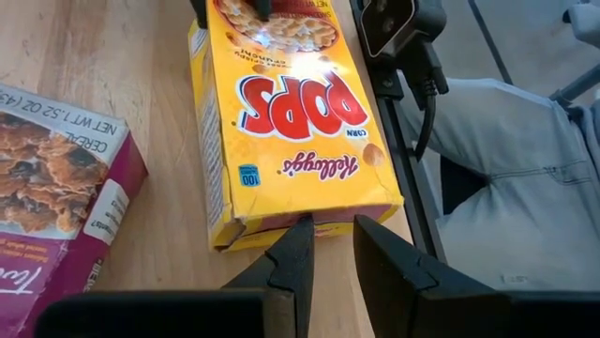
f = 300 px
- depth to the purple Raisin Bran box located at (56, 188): 8.7 cm
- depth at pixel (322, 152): 11.9 cm
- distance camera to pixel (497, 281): 47.7 cm
